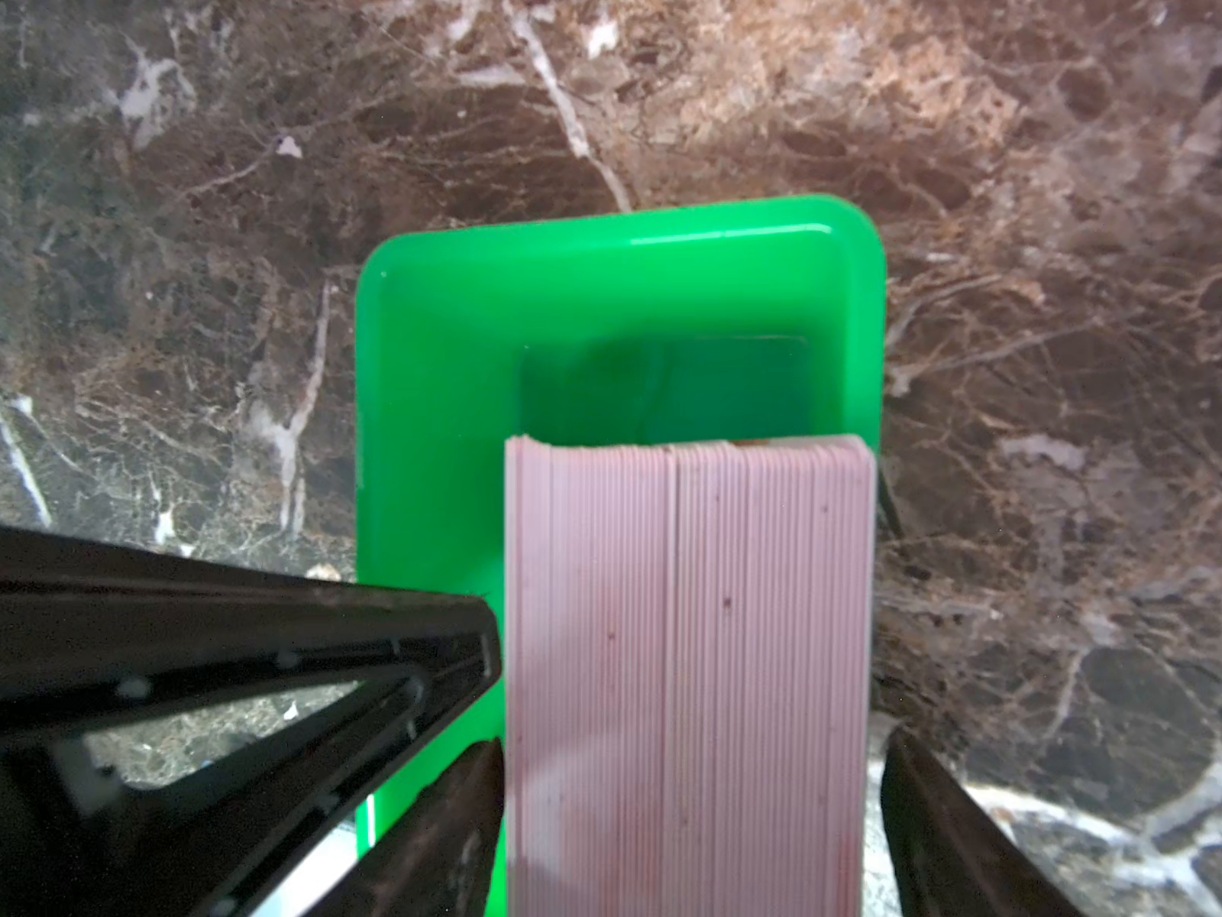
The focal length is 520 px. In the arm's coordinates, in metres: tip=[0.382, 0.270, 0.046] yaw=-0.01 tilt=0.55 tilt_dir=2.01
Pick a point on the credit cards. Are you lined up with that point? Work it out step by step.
Credit cards: pixel (688, 675)
Spot straight below the gripper: (690, 766)
Error right in the picture ~ 0.005 m
Error up in the picture ~ 0.022 m
Picture right, in the arm's axes = (cos(yaw), sin(yaw)) = (cos(-0.01), sin(-0.01)) = (1.000, -0.010)
Picture up, in the arm's axes = (-sin(yaw), cos(yaw)) = (0.010, 1.000)
Move = error right * picture right + error up * picture up = 0.005 * (1.000, -0.010) + 0.022 * (0.010, 1.000) = (0.005, 0.022) m
New position = tip + move = (0.382, 0.270) + (0.005, 0.022) = (0.387, 0.292) m
Length of the move = sqrt(0.005**2 + 0.022**2) = 0.023 m
Lined up (within 0.02 m)? 0.023 >= 0.02, so no
